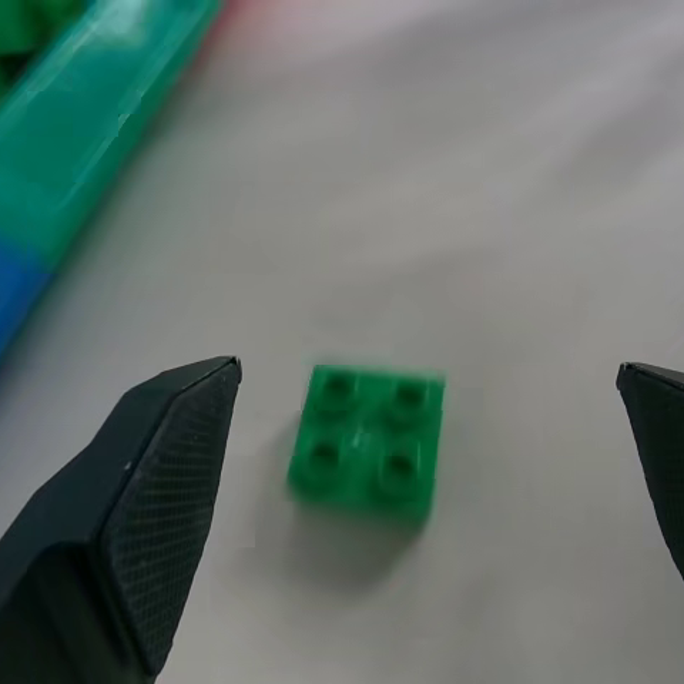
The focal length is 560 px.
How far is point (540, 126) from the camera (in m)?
0.20
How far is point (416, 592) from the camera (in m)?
0.13
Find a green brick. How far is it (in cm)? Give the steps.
Pixel: (368, 438)
Edges: (298, 435), (437, 451)
Size in pixels = √((437 − 298)² + (451 − 435)²) = 140 px
Physical size ≈ 3.3 cm
Distance from the camera = focal length × physical size ÷ size in pixels = 560 × 3.3 ÷ 140 = 13.2 cm
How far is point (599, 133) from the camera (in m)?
0.20
